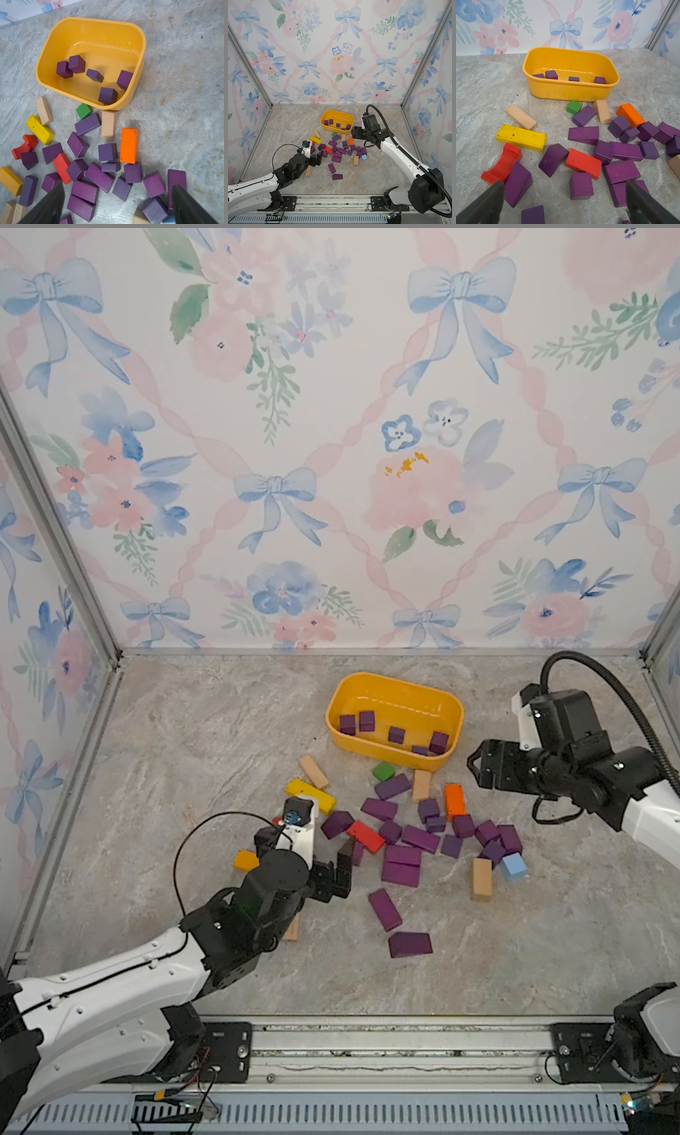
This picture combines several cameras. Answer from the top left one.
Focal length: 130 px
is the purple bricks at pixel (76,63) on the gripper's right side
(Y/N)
N

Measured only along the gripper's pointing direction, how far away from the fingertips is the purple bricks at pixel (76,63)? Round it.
10in

